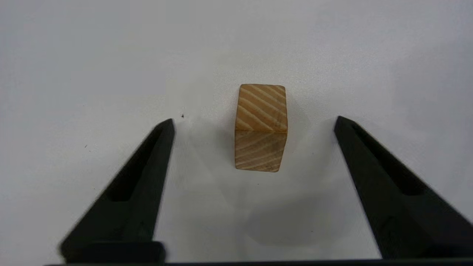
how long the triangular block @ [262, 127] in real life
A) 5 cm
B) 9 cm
A
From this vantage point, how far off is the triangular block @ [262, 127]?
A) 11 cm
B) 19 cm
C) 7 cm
A
